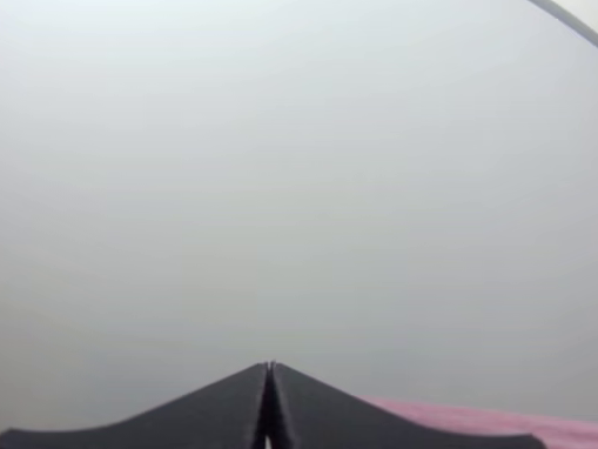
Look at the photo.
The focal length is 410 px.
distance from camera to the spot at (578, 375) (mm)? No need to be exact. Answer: 597 millimeters
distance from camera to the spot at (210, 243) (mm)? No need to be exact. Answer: 568 millimeters
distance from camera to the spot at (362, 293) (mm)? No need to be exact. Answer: 576 millimeters
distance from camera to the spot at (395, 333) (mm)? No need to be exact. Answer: 578 millimeters
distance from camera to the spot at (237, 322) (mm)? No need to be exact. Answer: 565 millimeters
